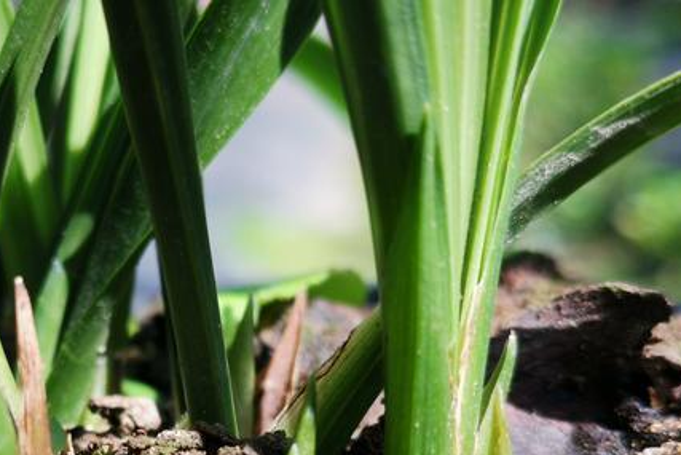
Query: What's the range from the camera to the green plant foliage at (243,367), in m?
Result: 0.36
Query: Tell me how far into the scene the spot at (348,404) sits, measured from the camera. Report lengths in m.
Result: 0.30
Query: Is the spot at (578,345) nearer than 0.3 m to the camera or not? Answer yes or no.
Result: No
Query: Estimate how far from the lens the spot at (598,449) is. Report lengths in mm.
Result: 336
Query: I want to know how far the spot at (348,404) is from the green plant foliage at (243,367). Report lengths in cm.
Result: 7
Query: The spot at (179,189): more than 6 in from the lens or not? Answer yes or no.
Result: Yes
